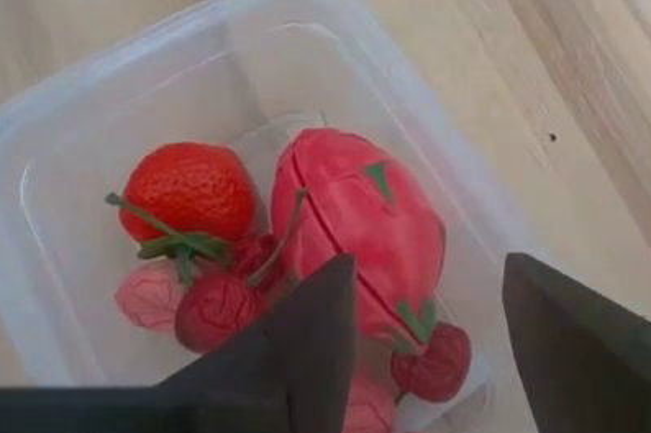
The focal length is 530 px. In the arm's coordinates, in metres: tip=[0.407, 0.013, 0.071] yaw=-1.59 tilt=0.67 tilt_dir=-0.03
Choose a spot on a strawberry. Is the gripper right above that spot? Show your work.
Strawberry: at (430, 374)
Going straight down, the gripper lands at: (424, 290)
Gap right in the picture ≈ 0.002 m
Gap up in the picture ≈ -0.023 m
Picture right, in the arm's axes = (cos(yaw), sin(yaw)) = (cos(-1.59), sin(-1.59)) = (-0.019, -1.000)
Picture up, in the arm's axes = (-sin(yaw), cos(yaw)) = (1.000, -0.019)
Move = gap right × picture right + gap up × picture up = 0.002 × (-0.019, -1.000) + (-0.023) × (1.000, -0.019) = (-0.023, -0.002) m
New position = tip + move = (0.407, 0.013) + (-0.023, -0.002) = (0.384, 0.011) m
Distance to move = √((-0.023)² + (-0.002)²) = 0.023 m
Lined up (within 0.02 m)? 0.023 ≥ 0.02, so no
